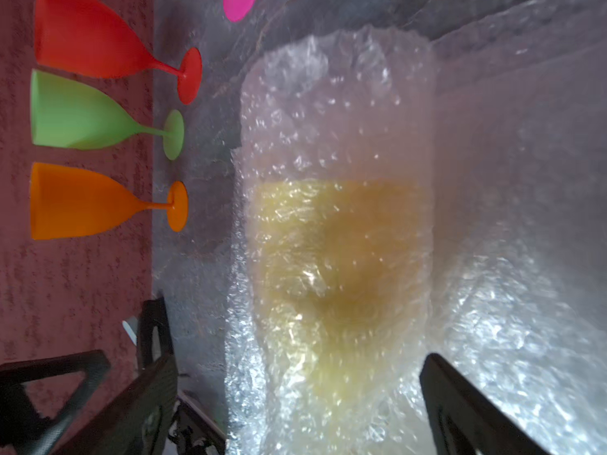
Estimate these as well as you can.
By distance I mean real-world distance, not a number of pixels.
The spot at pixel 200,304 from the spot at pixel 547,100, distance? No need to be exact.
40 cm

The spot at pixel 502,346 from the spot at pixel 187,104, distance? No need to be exact.
44 cm

The spot at pixel 83,65 from the spot at pixel 78,25, distance? No need to be exact.
4 cm

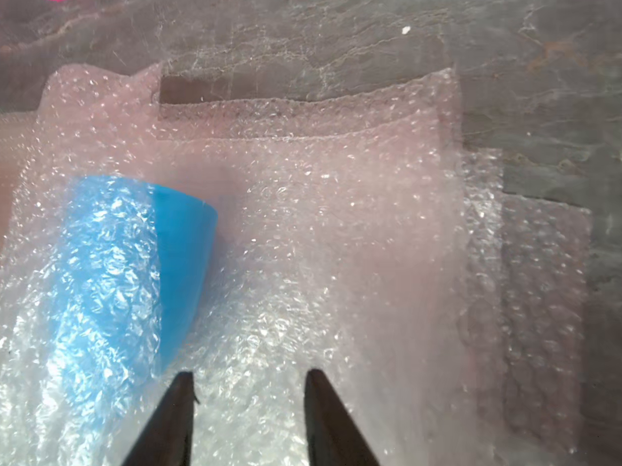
The spot at pixel 257,23 from the spot at pixel 146,201, distance? No need to be exact.
22 cm

The spot at pixel 370,160 from the spot at pixel 48,72, distance? No need to be exact.
34 cm

The spot at pixel 296,15 from the spot at pixel 609,75, distance? No need to be exact.
22 cm

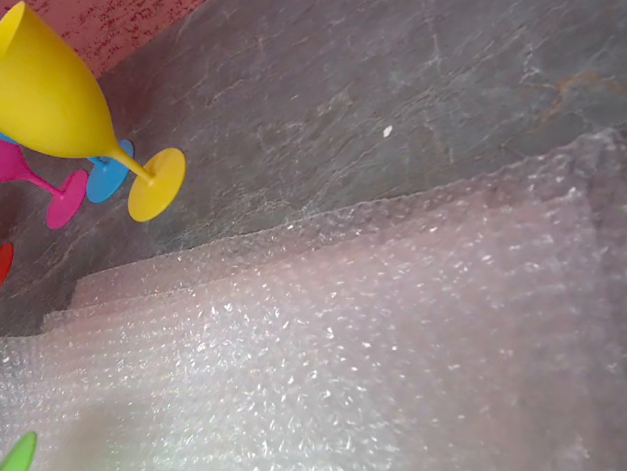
The spot at pixel 106,49 from the spot at pixel 221,240, distance? No need to be exact.
45 cm

The spot at pixel 171,66 from the spot at pixel 5,256, distance? No need to be exact.
30 cm

The spot at pixel 257,1 from the spot at pixel 511,88, distance? No need to be exact.
29 cm

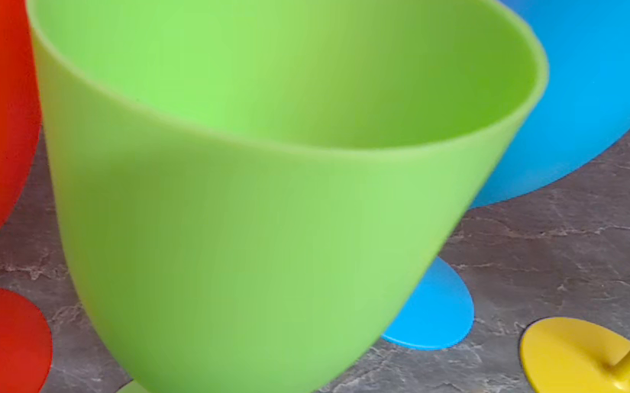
The spot at pixel 263,247 from the spot at pixel 512,4, distance? No need to be exact.
15 cm

The spot at pixel 147,37 from the spot at pixel 199,265, distance? No need to be exact.
7 cm

The spot at pixel 231,47 from the spot at pixel 357,349, distance? No need to be exact.
7 cm

